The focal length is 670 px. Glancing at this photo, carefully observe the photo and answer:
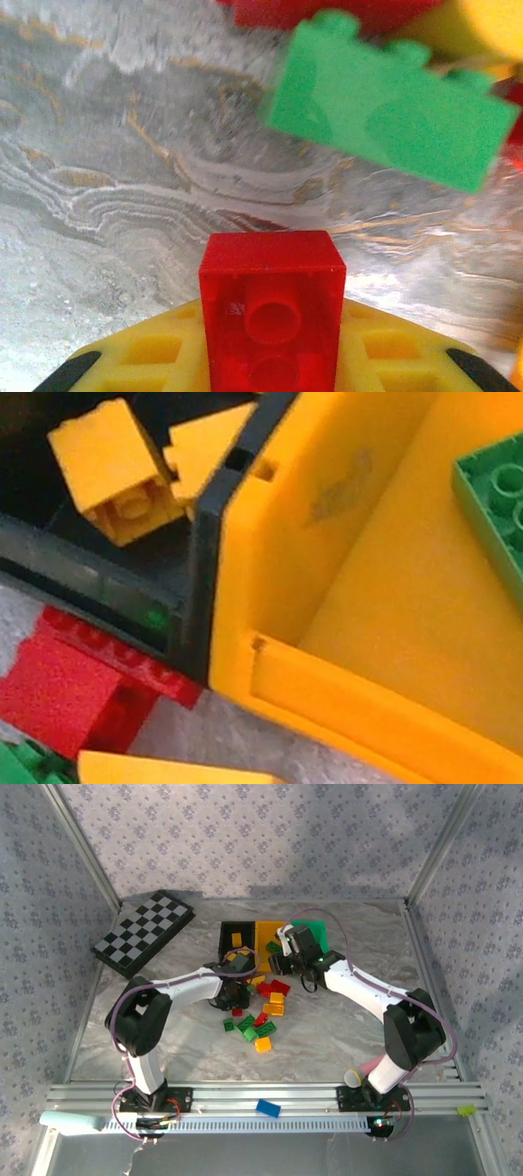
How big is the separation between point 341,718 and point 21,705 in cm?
10.9

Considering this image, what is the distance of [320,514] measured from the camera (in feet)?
0.711

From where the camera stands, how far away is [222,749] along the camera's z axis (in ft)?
0.803

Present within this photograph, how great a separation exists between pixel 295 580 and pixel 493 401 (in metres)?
0.121

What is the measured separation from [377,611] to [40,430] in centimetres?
14.5

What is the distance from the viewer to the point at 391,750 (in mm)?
193

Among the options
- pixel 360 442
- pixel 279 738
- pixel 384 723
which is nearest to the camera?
pixel 384 723

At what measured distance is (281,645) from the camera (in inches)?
8.05

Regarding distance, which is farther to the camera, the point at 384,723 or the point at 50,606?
the point at 50,606

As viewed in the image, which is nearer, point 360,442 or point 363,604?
point 360,442

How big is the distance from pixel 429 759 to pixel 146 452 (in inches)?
5.93

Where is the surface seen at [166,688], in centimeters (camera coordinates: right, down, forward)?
(-3.2, 3.5, 23.9)

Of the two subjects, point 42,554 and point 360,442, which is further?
point 42,554

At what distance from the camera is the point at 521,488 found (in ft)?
0.744

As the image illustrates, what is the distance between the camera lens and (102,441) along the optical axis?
0.265 meters

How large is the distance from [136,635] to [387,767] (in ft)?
0.311

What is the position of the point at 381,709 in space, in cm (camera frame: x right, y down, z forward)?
(3.5, 3.5, 19.1)

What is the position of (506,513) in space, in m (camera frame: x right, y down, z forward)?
(0.088, -0.027, 0.233)

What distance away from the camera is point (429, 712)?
0.187m

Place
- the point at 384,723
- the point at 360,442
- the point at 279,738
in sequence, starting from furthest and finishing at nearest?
the point at 279,738, the point at 360,442, the point at 384,723

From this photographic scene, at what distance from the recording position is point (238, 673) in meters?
0.209

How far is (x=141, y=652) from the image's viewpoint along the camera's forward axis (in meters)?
0.240

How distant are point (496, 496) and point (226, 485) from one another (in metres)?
0.100
